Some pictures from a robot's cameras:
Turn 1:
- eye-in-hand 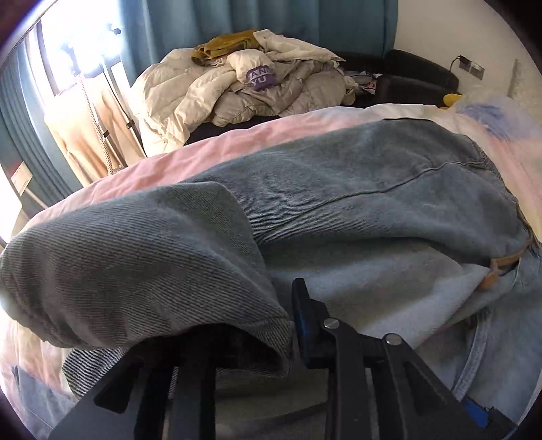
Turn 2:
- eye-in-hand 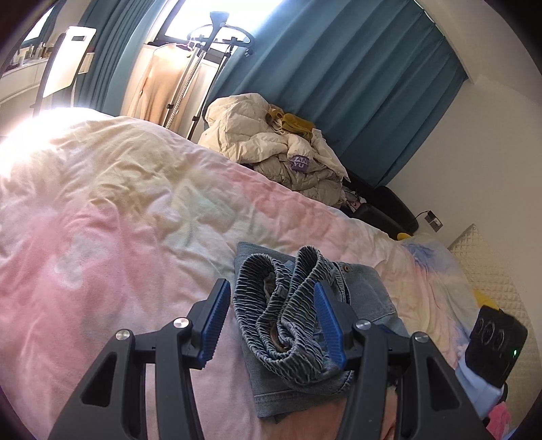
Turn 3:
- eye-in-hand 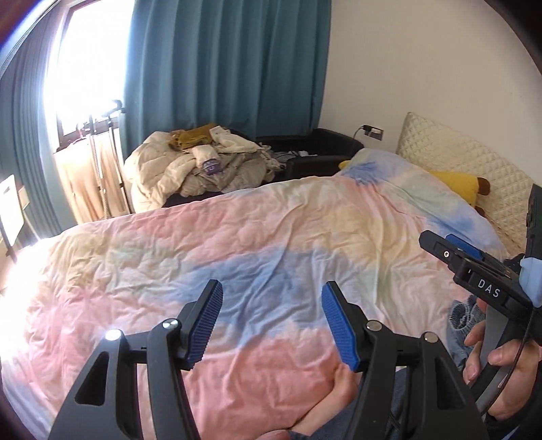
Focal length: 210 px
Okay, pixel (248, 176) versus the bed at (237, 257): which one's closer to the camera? I'd say the bed at (237, 257).
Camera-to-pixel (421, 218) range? That's 674 mm.
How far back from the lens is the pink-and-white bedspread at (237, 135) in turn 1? 246 mm.
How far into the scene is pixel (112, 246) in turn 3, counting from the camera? It's 473 mm away.
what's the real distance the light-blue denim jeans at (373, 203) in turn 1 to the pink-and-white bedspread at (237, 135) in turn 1 They're about 187 mm apart.
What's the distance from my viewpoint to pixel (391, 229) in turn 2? 1151 mm from the camera.
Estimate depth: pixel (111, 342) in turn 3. 60 mm, roughly.
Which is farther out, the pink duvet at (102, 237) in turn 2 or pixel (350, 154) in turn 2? The more distant is pixel (350, 154) in turn 2.
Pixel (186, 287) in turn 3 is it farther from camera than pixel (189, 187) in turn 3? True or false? False.
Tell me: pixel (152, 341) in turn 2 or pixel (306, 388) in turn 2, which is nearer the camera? The closer one is pixel (152, 341) in turn 2.
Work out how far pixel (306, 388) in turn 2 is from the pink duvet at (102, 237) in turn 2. I get 281 mm.
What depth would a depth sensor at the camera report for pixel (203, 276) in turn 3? 462 mm, roughly.
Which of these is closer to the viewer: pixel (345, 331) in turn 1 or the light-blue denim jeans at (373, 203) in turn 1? The closer one is pixel (345, 331) in turn 1.
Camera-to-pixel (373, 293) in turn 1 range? 128 mm from the camera.
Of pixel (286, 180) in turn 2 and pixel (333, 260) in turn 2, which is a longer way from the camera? Looks like pixel (286, 180) in turn 2.
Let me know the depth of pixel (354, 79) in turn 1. Pixel (354, 79) in turn 1 sits about 889 mm away.
